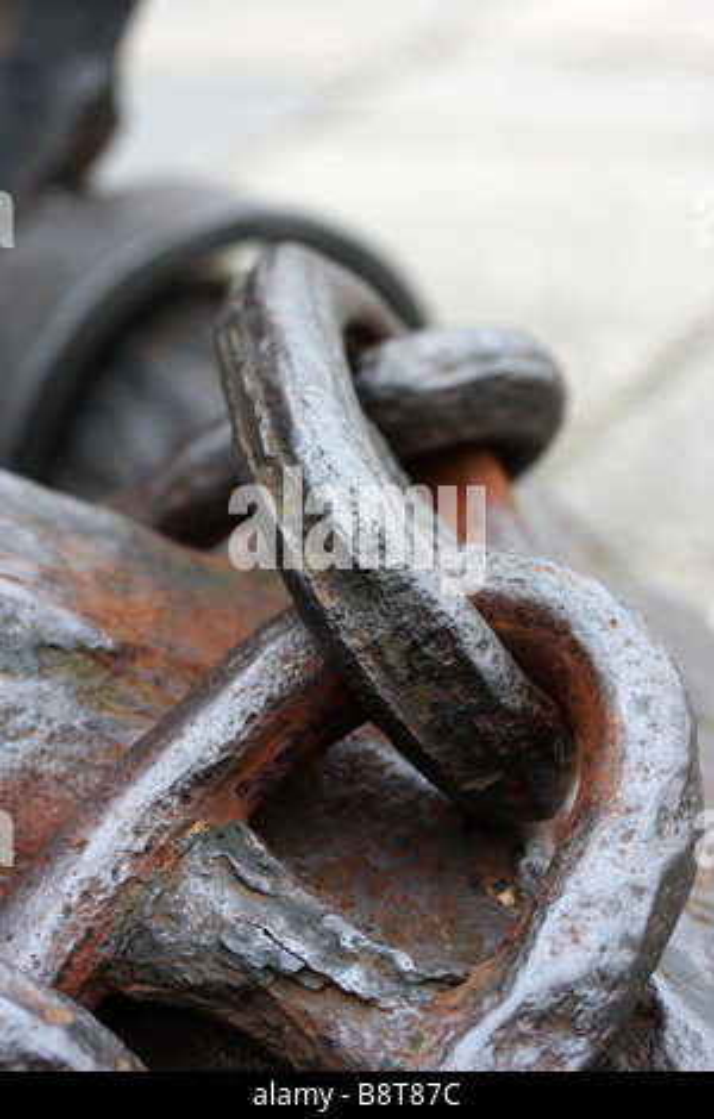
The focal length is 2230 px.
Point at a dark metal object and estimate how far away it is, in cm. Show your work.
Position in the image: (377, 603)
Opposite edges: (253, 274), (500, 813)
Apparent span = sqrt((500 - 253)**2 + (813 - 274)**2) = 593 px
Physical span ~ 17.0 cm
Depth = focal length * physical span / apparent span = 2230 * 17.0 / 593 = 63.9 cm
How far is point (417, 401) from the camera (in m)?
0.78
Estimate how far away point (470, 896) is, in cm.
67.7
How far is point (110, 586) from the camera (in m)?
0.75
